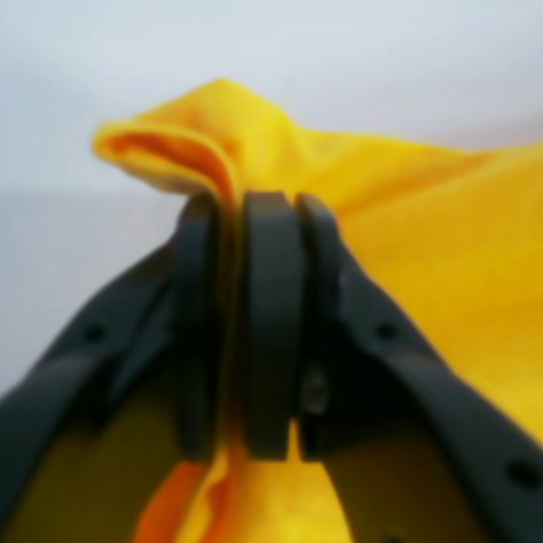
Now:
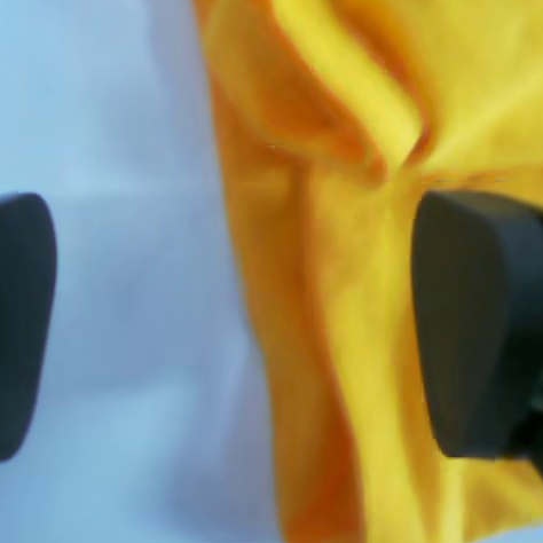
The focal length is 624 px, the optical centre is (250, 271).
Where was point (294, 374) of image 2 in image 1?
out of view
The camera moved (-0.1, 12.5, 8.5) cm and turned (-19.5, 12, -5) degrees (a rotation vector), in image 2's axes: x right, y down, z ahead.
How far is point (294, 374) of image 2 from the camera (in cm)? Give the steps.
Match in image 1: out of view, so can't triangulate
Depth ≈ 14.2 cm
